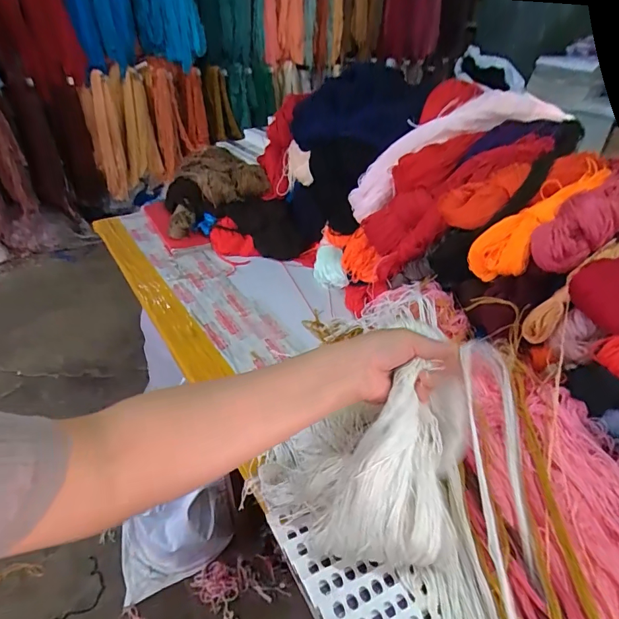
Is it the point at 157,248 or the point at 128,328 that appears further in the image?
the point at 128,328

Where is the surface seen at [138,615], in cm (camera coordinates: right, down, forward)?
(-36.3, 65.1, 90.0)

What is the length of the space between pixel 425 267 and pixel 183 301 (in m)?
0.444

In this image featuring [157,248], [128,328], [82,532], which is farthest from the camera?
[128,328]

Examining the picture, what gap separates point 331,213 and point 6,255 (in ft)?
6.418

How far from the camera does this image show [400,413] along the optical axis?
38.4cm

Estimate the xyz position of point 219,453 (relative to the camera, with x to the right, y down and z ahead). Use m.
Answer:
(-0.076, 0.121, 0.355)

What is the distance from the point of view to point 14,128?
208.5 centimetres

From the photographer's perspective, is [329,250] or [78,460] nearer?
[78,460]

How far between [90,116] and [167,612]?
2.182 meters

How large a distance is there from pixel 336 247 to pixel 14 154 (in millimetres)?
1944

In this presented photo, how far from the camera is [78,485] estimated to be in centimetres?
31.3

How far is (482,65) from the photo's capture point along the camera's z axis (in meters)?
2.151

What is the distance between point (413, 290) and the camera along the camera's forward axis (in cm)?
64.3

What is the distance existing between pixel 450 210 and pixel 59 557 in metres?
1.137

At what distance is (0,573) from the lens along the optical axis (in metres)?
0.953

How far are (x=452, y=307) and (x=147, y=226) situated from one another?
0.767 meters

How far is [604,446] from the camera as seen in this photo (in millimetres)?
486

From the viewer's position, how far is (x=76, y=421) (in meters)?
0.331

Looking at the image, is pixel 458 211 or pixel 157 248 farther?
pixel 157 248

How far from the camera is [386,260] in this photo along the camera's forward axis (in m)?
0.728

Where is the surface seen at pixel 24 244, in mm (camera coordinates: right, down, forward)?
(-1448, -331, 2150)

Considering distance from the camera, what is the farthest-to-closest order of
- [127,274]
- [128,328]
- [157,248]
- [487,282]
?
[128,328]
[157,248]
[127,274]
[487,282]
